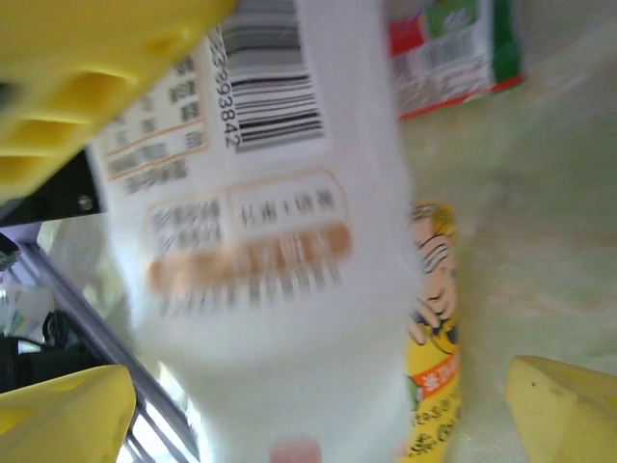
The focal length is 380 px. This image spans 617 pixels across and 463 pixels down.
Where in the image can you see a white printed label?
(260, 241)

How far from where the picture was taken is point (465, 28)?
198 mm

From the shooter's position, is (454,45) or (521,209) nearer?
(454,45)

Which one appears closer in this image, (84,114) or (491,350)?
(84,114)

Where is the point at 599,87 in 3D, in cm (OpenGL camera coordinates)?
(16.5, 8.3, -21.3)

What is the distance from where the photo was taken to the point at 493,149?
0.783 ft

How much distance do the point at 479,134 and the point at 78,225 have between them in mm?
517

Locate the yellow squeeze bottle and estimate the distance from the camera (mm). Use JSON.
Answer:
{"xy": [436, 317], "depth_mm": 185}

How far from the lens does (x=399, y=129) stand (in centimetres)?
27.7

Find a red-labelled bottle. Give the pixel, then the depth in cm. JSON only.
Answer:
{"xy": [454, 48], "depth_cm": 20.3}

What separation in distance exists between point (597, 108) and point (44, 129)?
0.261m

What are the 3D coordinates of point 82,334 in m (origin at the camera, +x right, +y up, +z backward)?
(-0.287, -0.128, -0.465)

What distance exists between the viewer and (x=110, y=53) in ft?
0.174

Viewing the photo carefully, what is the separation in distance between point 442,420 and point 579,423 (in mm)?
129

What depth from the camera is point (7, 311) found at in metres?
0.475

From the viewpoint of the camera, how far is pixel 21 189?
2.87 inches

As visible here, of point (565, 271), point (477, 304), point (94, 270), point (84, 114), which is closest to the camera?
point (84, 114)

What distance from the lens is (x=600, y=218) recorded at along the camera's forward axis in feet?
0.664

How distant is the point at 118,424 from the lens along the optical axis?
8.1cm

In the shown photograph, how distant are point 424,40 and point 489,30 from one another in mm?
34
